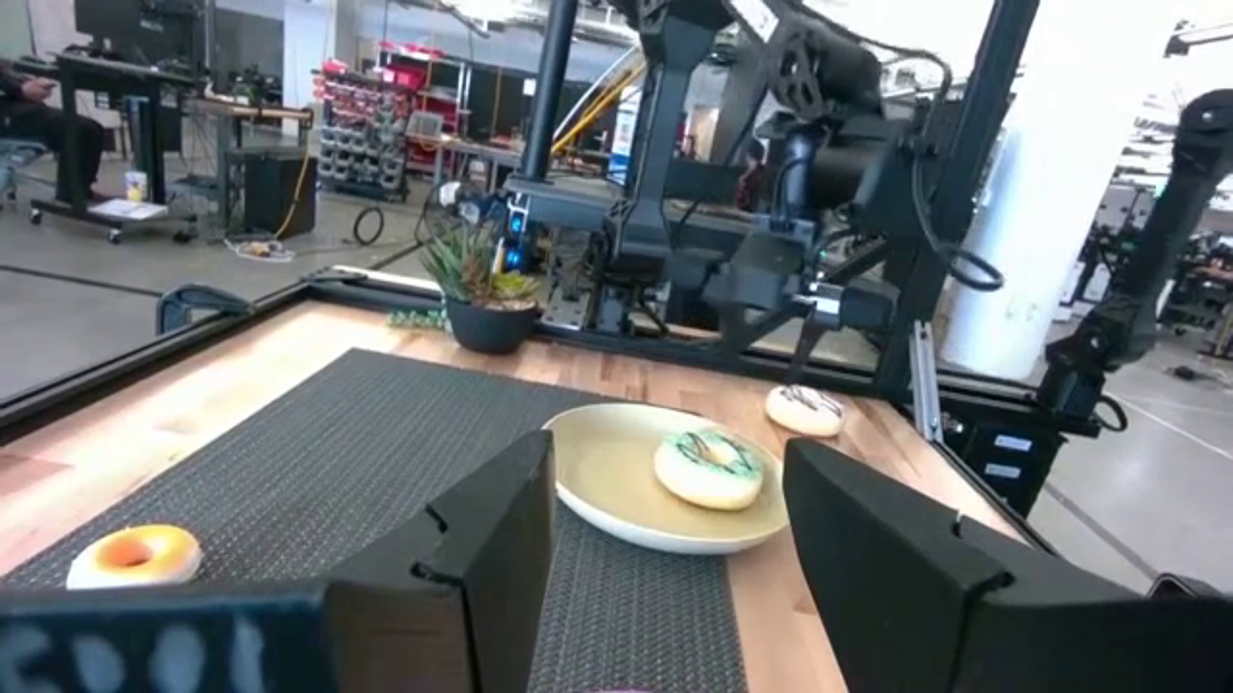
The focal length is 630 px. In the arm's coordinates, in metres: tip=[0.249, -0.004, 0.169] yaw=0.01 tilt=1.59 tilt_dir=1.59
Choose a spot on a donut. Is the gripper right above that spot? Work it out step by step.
Donut: pixel (711, 468)
Going straight down, the gripper lands: below the image
Offset right in the image ~ 0.081 m
Offset up in the image ~ 0.291 m
Image right, in the arm's axes = (cos(yaw), sin(yaw)) = (cos(0.01), sin(0.01)) = (1.000, 0.010)
Image up, in the arm's axes = (-sin(yaw), cos(yaw)) = (-0.010, 1.000)
Move = offset right * image right + offset up * image up = 0.081 * (1.000, 0.010) + 0.291 * (-0.010, 1.000) = (0.078, 0.292) m
Goal = tip + move = (0.249, -0.004) + (0.078, 0.292) = (0.327, 0.288) m
Length of the move = sqrt(0.078**2 + 0.292**2) = 0.302 m
Lined up (within 0.02 m)? 0.302 >= 0.02, so no
